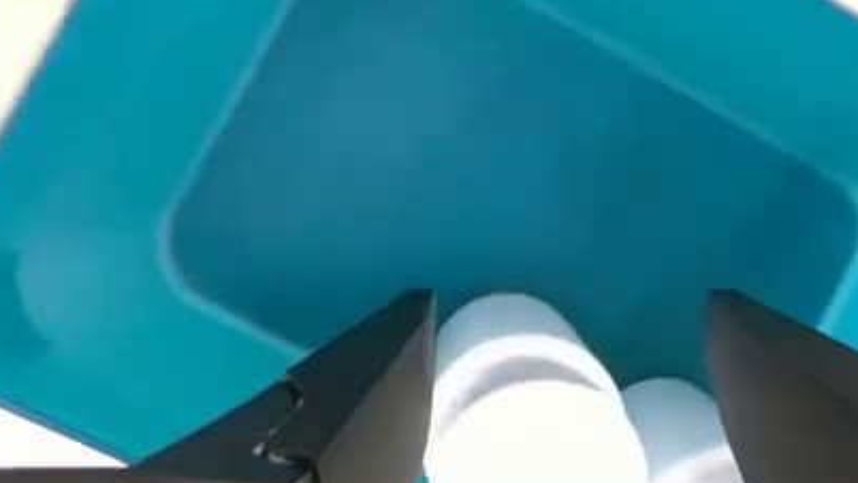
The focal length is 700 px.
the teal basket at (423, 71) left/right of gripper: left
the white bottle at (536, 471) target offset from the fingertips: 0.8 cm to the left, then 2.2 cm down, then 0.7 cm back
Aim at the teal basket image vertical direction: up
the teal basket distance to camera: 17.9 cm
